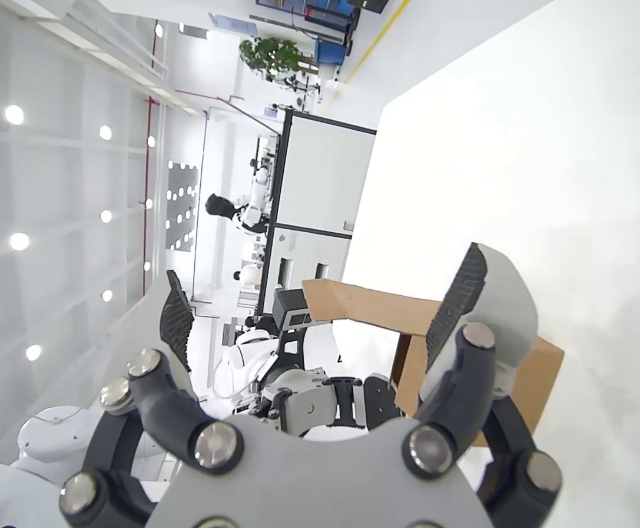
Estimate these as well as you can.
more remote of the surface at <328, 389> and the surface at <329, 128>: the surface at <329, 128>
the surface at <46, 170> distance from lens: 370.1 cm
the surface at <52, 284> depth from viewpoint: 400.0 cm
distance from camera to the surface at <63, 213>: 404.8 cm
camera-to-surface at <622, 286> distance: 14.8 cm
